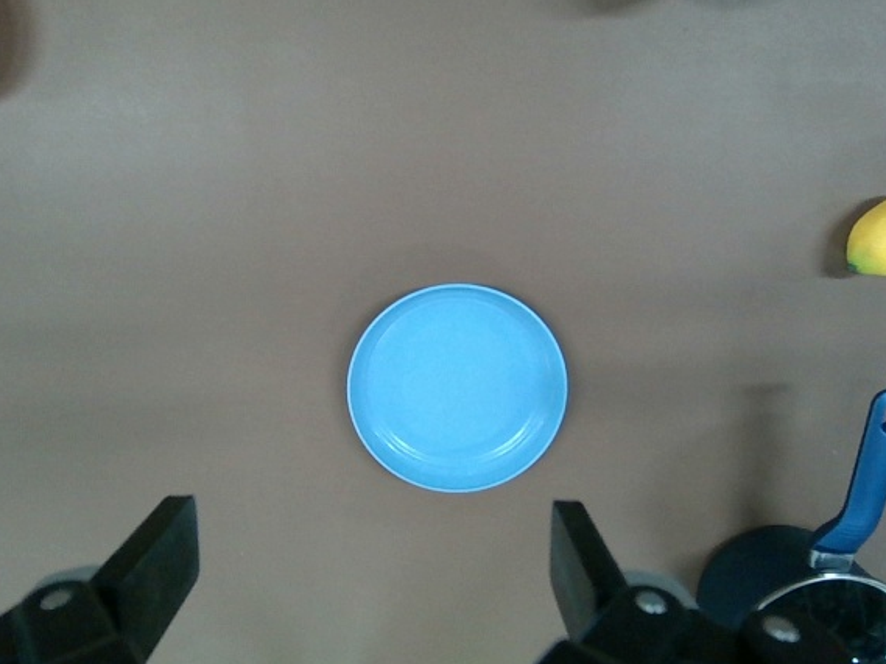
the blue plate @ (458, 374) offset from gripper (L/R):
2 in right
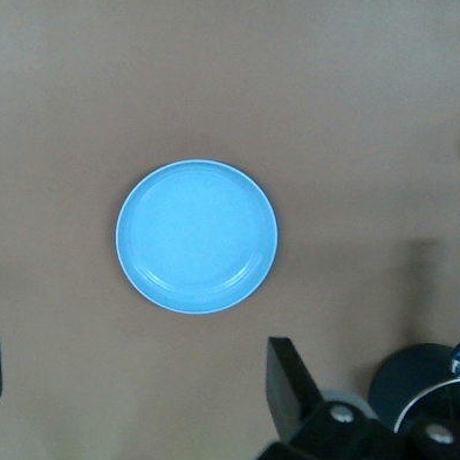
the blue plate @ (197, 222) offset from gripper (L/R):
2 in right
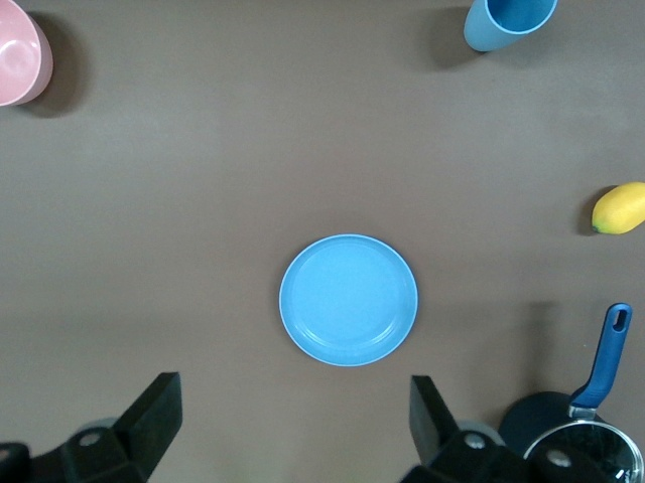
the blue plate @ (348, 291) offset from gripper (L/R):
2 in right
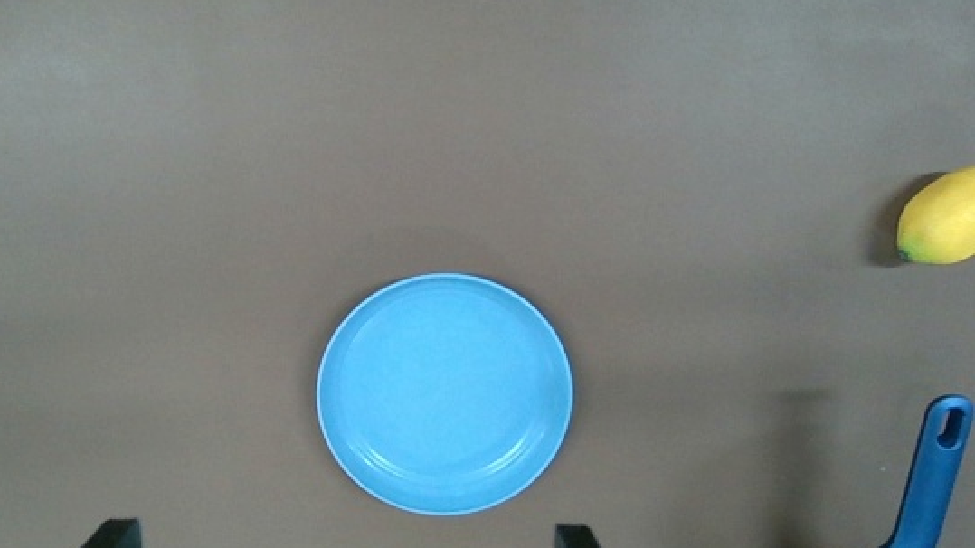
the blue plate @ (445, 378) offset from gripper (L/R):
2 in right
